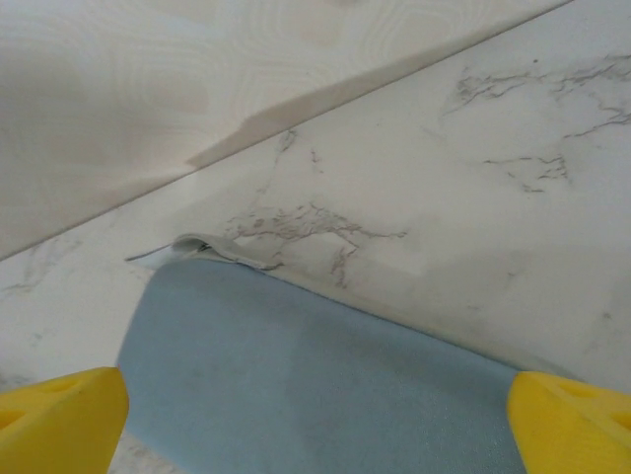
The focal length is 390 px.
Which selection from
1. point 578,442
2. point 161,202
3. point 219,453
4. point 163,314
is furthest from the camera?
point 161,202

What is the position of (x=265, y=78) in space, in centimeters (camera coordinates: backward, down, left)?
(-15.9, -6.7, 2.0)

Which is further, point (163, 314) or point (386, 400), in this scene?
point (163, 314)

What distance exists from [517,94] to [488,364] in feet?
0.352

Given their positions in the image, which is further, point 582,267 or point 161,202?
point 161,202

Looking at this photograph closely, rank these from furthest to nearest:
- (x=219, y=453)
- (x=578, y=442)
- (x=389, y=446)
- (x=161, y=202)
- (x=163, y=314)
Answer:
(x=161, y=202)
(x=163, y=314)
(x=219, y=453)
(x=389, y=446)
(x=578, y=442)

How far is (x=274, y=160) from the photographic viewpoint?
19.4 centimetres

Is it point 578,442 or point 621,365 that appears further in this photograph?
point 621,365

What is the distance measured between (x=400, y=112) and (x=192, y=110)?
0.300ft

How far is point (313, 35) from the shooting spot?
14.3 centimetres

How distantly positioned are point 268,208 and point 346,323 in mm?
82

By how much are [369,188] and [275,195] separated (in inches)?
1.85

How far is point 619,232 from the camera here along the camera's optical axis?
12.9 cm

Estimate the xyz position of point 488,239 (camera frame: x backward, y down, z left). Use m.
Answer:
(-0.145, 0.000, -0.065)

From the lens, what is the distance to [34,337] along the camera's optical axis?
24.0 cm

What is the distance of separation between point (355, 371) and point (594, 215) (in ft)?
0.322

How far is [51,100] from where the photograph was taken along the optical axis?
147mm

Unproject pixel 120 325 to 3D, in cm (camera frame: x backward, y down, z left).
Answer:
(-21.2, 4.7, 10.7)

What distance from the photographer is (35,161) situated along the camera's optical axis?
18.0 centimetres

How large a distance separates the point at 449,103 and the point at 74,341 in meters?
0.237

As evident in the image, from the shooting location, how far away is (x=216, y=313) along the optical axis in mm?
146

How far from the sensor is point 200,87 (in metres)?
0.157

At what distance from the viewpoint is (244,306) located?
0.143 metres
